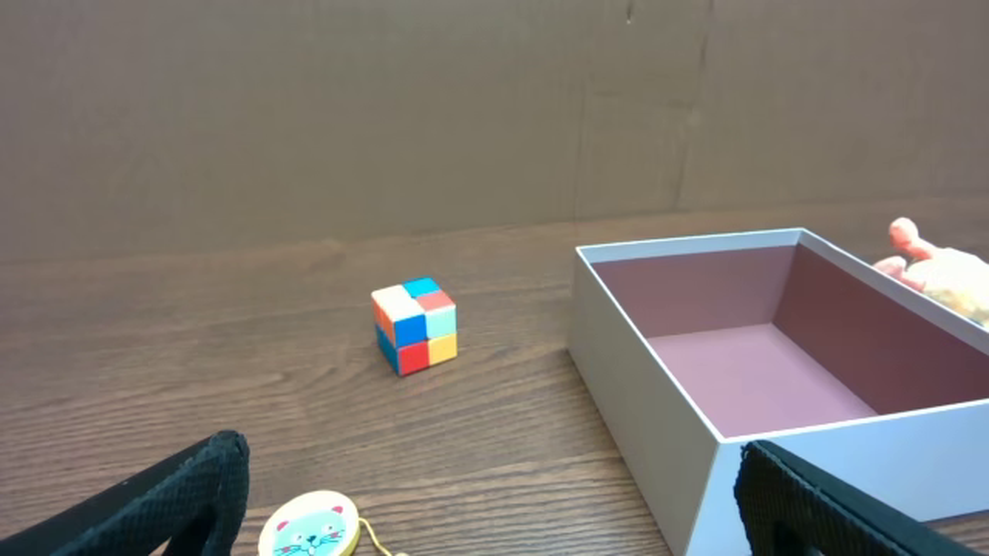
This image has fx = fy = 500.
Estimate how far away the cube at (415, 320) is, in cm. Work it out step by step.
Real size: about 6.7 cm
Edges: (404, 283), (429, 366)
Size in the image = sqrt((429 - 404)^2 + (366 - 283)^2) = 87 px
Distance from the camera = focal length * real size / size in the image = 500 * 6.7 / 87 = 38.5 cm
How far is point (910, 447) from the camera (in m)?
0.227
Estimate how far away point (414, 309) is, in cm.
36.6
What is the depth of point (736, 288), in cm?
40.9
